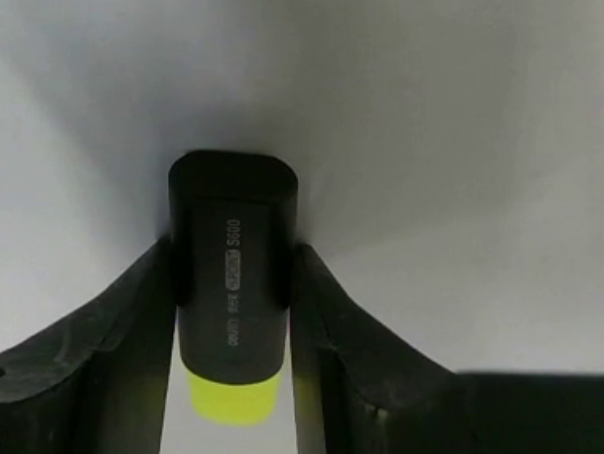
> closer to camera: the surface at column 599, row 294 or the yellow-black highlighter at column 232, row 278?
the yellow-black highlighter at column 232, row 278
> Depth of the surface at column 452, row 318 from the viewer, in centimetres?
approx. 17.9 cm
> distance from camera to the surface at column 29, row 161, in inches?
approx. 4.7 in
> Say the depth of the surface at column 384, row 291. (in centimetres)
approx. 16.5 cm
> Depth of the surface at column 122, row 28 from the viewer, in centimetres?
approx. 9.4 cm
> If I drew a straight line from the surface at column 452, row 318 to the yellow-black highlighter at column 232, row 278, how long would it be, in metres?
approx. 0.072 m
